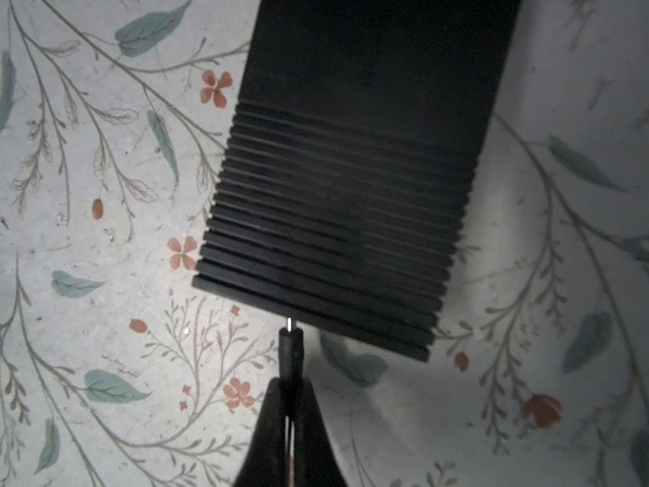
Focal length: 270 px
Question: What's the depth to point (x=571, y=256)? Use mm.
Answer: 103

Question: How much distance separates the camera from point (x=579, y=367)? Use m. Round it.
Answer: 0.11

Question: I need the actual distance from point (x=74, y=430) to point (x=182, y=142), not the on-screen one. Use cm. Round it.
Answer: 13

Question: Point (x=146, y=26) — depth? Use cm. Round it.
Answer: 10

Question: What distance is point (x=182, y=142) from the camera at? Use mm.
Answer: 103

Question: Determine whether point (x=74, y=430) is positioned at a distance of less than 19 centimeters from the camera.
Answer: Yes.

